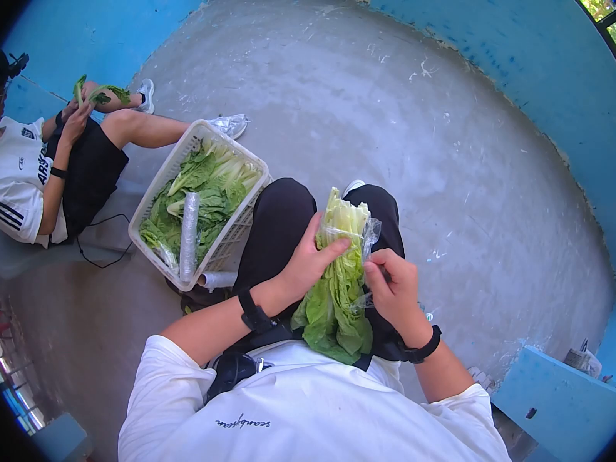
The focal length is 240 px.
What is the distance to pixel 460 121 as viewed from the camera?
1036mm

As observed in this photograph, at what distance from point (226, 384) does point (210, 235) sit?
0.528m

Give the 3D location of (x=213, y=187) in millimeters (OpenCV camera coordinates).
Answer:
(-333, -148, 777)

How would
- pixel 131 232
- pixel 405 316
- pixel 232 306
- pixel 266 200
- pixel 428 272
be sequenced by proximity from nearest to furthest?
pixel 405 316 < pixel 232 306 < pixel 266 200 < pixel 131 232 < pixel 428 272

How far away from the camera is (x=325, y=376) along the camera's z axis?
29.5 cm

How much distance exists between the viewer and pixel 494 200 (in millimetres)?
1040

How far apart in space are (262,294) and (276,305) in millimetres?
28

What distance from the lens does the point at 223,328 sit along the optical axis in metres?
0.332

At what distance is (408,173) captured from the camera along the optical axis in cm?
102.9

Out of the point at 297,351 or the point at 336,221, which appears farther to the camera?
the point at 297,351

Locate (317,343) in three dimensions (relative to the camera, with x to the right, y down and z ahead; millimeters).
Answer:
(15, 200, 389)

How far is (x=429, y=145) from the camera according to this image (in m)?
1.029

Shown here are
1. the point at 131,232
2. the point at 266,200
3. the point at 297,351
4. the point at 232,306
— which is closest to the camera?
the point at 232,306

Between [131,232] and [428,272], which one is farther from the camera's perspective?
[428,272]

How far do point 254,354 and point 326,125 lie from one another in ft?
3.170

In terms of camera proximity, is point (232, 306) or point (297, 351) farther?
point (297, 351)

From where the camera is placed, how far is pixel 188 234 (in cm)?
71.2

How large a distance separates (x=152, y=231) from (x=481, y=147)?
1.678 m

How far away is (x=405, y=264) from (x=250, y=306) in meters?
0.229

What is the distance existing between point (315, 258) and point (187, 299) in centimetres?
87.7

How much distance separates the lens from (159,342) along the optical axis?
28.1 centimetres

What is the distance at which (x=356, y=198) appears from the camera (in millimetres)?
560

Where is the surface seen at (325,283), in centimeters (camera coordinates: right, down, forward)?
(2.7, 8.4, 37.1)
